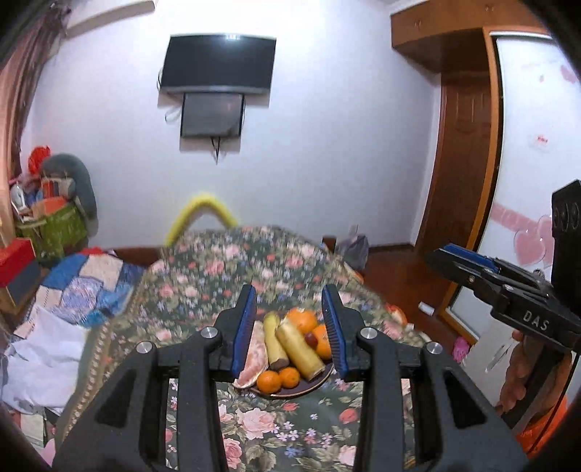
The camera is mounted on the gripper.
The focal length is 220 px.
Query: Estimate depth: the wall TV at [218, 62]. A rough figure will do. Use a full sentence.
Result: Measured from the camera, the wall TV at [218, 62] is 1.05 m away.
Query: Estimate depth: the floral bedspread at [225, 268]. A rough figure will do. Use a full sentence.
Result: Measured from the camera, the floral bedspread at [225, 268] is 0.65 m away.
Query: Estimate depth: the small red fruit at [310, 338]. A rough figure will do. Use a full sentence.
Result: Measured from the camera, the small red fruit at [310, 338] is 0.33 m away.
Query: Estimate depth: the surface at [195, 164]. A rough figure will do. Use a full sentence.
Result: Measured from the camera, the surface at [195, 164] is 1.35 m away.
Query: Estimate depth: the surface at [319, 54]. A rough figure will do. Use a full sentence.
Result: Measured from the camera, the surface at [319, 54] is 1.26 m away.
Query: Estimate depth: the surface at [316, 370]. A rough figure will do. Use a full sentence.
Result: Measured from the camera, the surface at [316, 370] is 0.30 m away.
